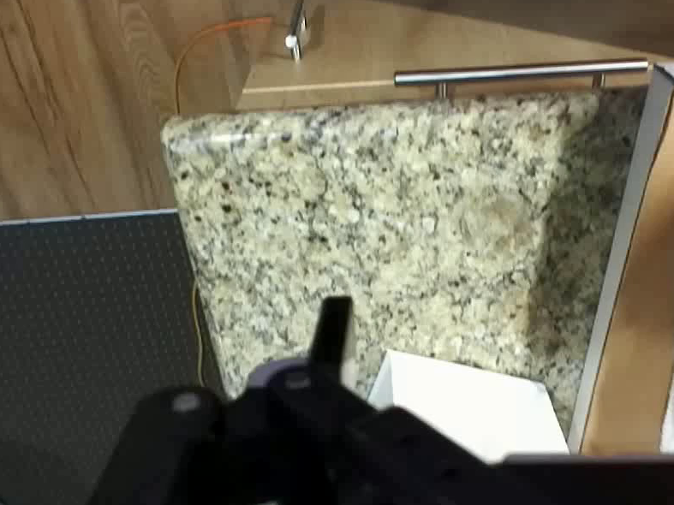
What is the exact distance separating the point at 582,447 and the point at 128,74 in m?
1.000

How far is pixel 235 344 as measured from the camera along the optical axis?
50.0 cm

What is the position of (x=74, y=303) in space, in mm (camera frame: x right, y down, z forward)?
(-570, 113, 1461)

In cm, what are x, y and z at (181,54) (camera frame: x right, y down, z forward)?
(-27.2, -35.4, 116.5)

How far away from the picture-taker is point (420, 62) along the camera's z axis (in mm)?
595

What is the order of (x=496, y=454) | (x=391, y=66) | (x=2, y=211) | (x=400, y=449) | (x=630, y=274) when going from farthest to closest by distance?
(x=2, y=211) → (x=391, y=66) → (x=630, y=274) → (x=496, y=454) → (x=400, y=449)

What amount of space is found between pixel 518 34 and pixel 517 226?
11.97 inches

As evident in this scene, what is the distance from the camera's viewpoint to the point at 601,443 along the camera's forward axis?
0.554 metres

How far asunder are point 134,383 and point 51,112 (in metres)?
0.673

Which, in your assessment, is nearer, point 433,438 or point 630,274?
point 433,438

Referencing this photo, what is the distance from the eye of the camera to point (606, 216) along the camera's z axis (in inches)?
17.55

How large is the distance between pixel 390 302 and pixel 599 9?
508mm

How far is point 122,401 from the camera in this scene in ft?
5.264

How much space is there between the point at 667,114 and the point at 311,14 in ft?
1.829

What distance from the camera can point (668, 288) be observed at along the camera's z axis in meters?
0.473

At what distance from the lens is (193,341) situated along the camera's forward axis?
1510 millimetres

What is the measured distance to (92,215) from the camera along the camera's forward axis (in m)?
1.348

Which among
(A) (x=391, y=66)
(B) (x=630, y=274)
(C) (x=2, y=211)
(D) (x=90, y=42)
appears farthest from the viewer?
(C) (x=2, y=211)

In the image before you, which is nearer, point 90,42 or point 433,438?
point 433,438

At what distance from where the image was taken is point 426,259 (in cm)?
46.4

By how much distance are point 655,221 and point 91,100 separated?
3.467 ft

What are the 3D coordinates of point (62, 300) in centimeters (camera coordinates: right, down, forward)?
(-59.5, 10.7, 145.6)

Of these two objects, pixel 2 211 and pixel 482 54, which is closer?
pixel 482 54
